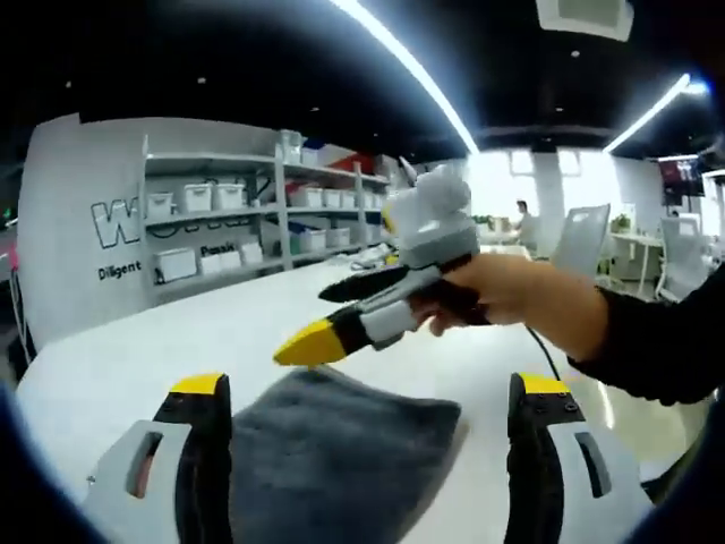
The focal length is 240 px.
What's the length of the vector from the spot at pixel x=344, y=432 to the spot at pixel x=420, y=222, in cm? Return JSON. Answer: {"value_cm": 18.2}
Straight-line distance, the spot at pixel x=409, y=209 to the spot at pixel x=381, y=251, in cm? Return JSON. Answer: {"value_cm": 108.9}
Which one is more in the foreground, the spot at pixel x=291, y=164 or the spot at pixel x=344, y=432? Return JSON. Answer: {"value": "spot at pixel x=344, y=432"}
